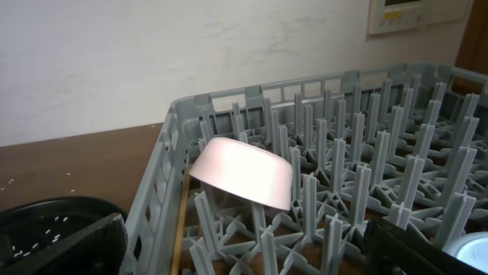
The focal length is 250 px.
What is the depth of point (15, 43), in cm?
52.7
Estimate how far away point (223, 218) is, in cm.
30.5
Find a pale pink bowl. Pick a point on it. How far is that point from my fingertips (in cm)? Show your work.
Where the fingertips would meet: at (241, 227), depth ≈ 9.5 cm
Pale pink bowl: at (234, 166), depth ≈ 23.6 cm
Forward = object depth - fingertip depth = 23.6 - 9.5 = 14.1 cm
Right of the fingertips ≈ -0.7 cm
Down from the fingertips ≈ -0.6 cm
Distance = √(forward² + right² + down²) = √(14.1² + (-0.7)² + (-0.6)²) = 14.1 cm
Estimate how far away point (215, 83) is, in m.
0.600
